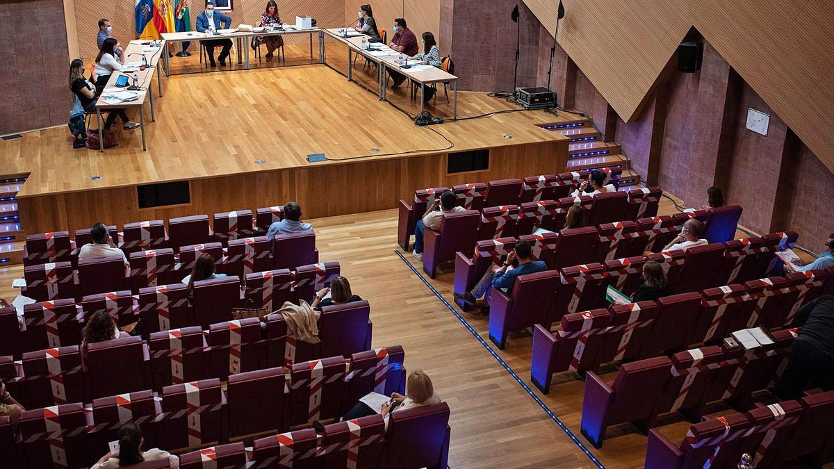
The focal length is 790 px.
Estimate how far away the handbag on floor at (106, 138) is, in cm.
901.6
